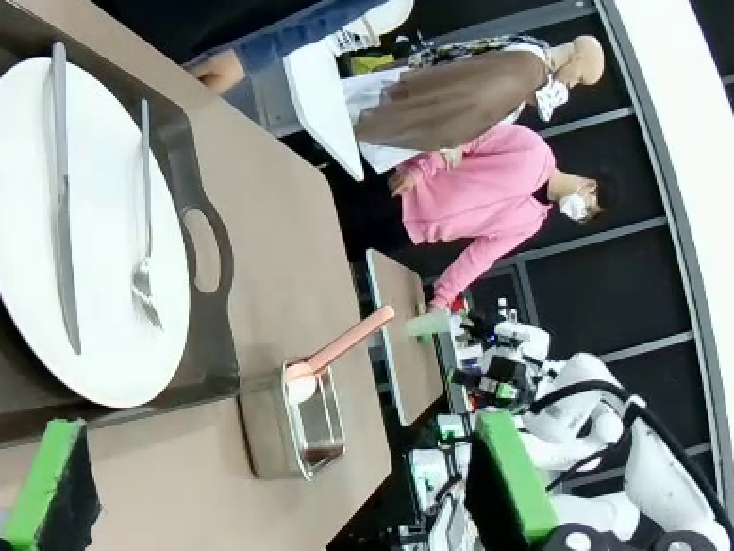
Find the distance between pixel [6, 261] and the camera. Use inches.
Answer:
14.1 inches
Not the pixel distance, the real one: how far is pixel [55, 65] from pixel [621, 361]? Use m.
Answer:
4.566 meters
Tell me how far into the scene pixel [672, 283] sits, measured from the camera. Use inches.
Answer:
171.9 inches
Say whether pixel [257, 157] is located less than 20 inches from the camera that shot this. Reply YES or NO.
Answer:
NO
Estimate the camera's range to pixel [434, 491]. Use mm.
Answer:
2228 millimeters
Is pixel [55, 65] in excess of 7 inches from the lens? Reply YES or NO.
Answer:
YES
